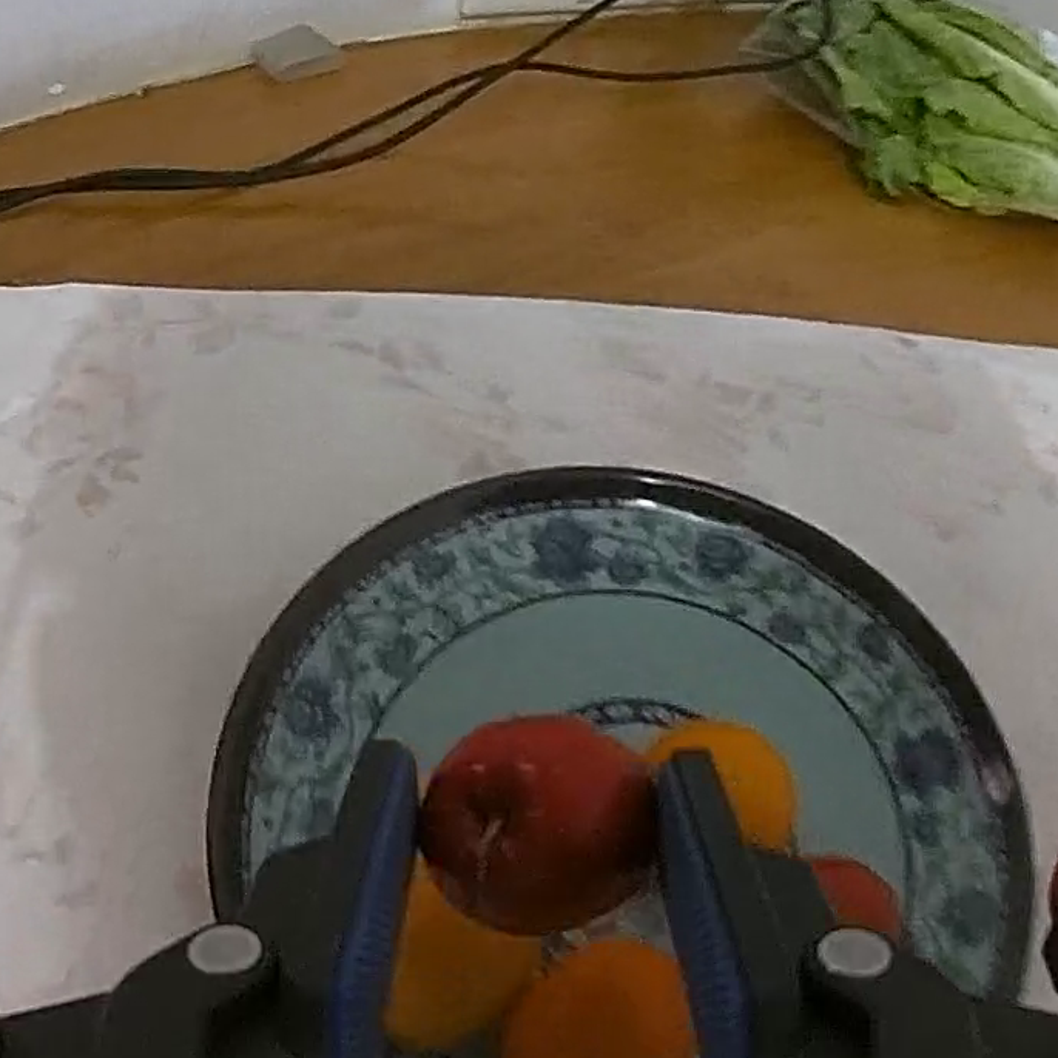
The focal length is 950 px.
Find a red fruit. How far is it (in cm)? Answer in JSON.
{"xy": [535, 815], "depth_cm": 11.2}
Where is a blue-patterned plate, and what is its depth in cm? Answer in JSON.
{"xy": [622, 599], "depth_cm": 22.5}
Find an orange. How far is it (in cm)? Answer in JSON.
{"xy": [596, 1038], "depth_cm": 13.6}
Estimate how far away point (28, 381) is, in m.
0.244
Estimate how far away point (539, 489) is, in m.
0.228
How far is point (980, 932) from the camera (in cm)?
17.7
